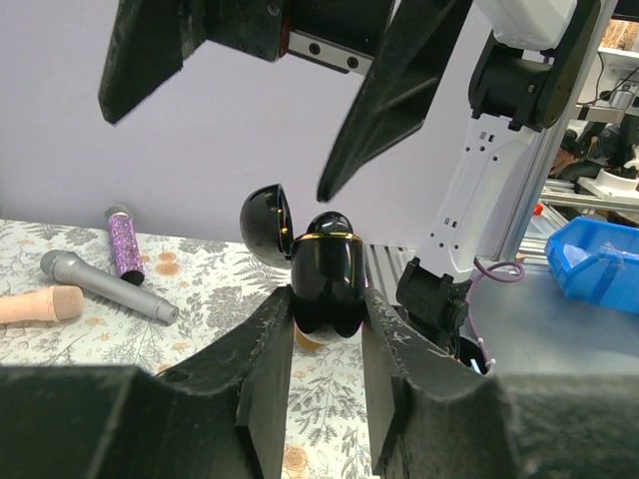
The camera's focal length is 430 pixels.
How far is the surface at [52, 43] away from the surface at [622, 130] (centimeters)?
Approx. 144 cm
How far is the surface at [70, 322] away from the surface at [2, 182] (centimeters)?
Approx. 40 cm
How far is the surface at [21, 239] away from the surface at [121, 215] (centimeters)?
Approx. 17 cm
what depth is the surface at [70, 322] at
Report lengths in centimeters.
Approx. 59 cm
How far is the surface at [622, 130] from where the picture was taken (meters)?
Approx. 1.24 m
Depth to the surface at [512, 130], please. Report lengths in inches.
Approx. 18 in
